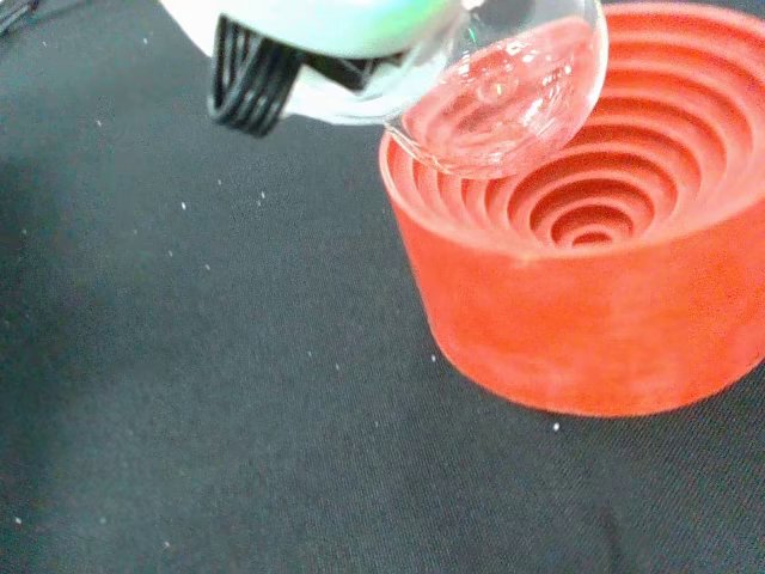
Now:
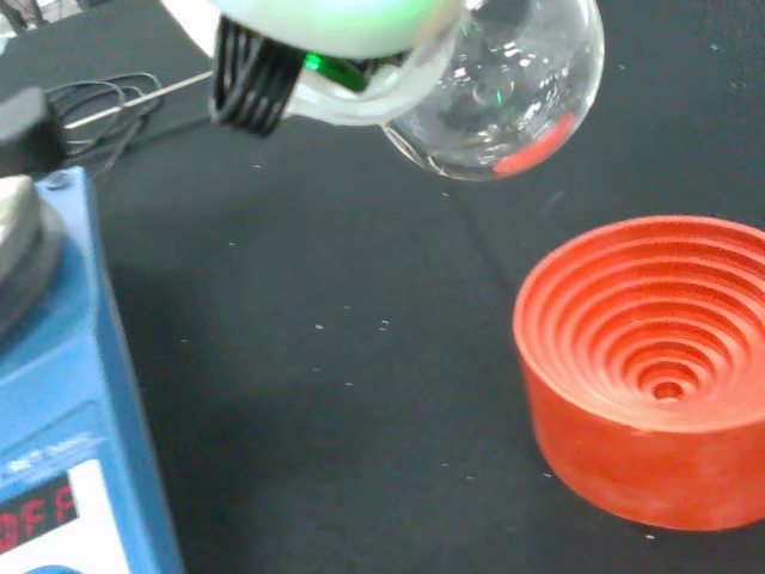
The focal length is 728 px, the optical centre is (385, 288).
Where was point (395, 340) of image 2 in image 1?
[271, 214]
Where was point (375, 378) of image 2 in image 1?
[241, 258]
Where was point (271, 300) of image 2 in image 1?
[134, 180]
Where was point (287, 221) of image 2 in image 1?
[167, 95]
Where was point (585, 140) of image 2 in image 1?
out of view
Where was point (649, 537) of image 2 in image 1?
[554, 427]
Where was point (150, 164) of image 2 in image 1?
[29, 49]
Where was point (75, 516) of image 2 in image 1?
out of view
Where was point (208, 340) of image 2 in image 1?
[52, 227]
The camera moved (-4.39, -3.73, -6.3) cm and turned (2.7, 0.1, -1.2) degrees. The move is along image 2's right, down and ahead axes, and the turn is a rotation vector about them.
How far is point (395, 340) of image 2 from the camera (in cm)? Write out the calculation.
Same point in image 1: (271, 214)
Lens distortion: small
Corrected for the turn = (271, 214) rotated by (-2.7, -0.1, 1.2) degrees = (271, 246)
Disparity in x = 271 − 395 = -124 px
Pixels from centre = 271 − 385 = -114 px
Depth = (focal length × move right − pixels from centre × move ahead) ÷ disparity = (728 × (-4.39) − (-114) × (-6.3)) ÷ (-124) = (-3195.92 − 718.2) ÷ (-124) = -3914.12 ÷ (-124) = 31.6 cm
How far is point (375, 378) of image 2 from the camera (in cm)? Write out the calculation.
Same point in image 1: (241, 258)
Lens distortion: small
Corrected for the turn = (241, 258) rotated by (-2.7, -0.1, 1.2) degrees = (240, 289)
Disparity in x = 240 − 375 = -135 px
Pixels from centre = 240 − 385 = -145 px
Depth = (focal length × move right − pixels from centre × move ahead) ÷ disparity = (728 × (-4.39) − (-145) × (-6.3)) ÷ (-135) = (-3195.92 − 913.5) ÷ (-135) = -4109.42 ÷ (-135) = 30.4 cm
